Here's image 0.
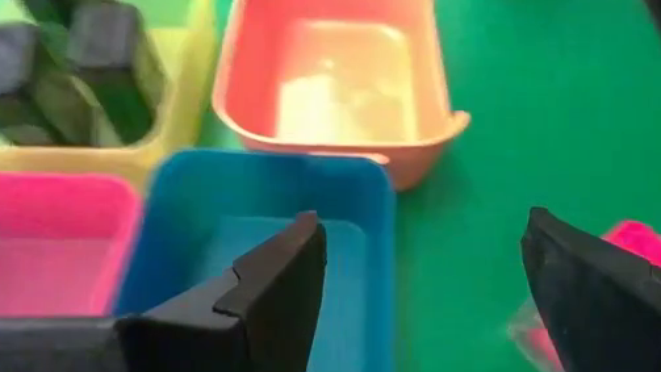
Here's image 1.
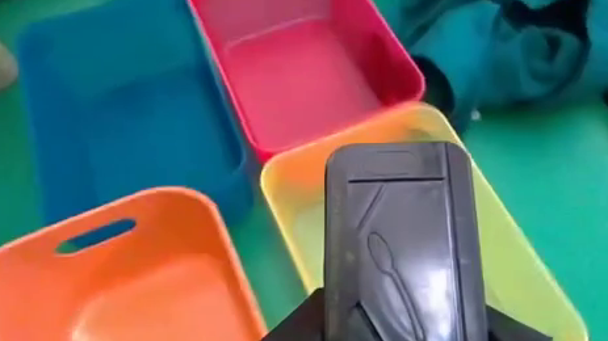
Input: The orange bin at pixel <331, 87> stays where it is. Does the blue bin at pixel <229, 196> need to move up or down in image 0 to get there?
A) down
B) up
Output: B
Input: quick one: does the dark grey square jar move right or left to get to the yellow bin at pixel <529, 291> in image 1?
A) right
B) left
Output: A
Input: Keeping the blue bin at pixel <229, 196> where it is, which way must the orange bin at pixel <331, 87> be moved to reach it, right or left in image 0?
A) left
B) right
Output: A
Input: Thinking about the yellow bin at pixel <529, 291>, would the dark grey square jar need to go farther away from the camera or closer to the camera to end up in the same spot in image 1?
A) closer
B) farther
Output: B
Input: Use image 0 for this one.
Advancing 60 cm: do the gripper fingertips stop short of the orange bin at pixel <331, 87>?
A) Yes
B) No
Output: B
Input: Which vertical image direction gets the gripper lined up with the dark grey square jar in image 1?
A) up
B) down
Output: A
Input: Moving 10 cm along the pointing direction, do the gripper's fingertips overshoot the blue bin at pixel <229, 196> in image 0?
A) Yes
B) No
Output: B
